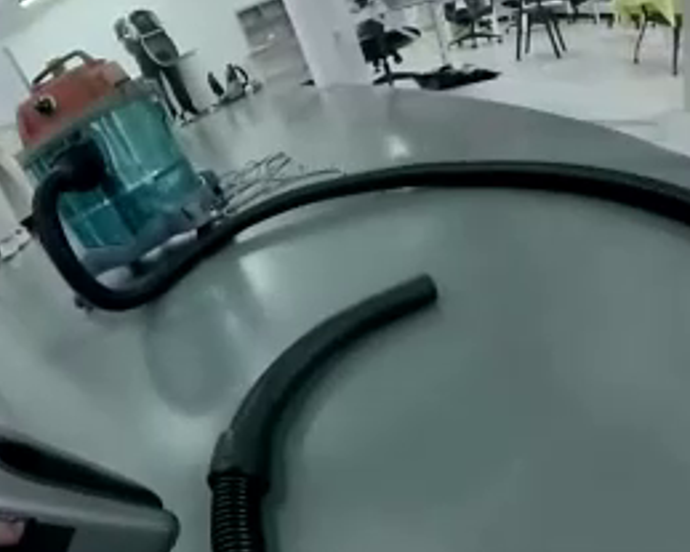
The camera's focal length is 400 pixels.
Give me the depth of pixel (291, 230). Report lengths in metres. 0.726 m.
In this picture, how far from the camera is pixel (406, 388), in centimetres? 35.4 cm.
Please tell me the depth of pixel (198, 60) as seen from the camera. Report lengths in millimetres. 4711 mm.
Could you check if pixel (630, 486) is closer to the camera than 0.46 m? Yes.
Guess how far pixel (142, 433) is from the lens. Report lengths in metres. 0.406 m.
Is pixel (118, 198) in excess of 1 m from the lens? No.
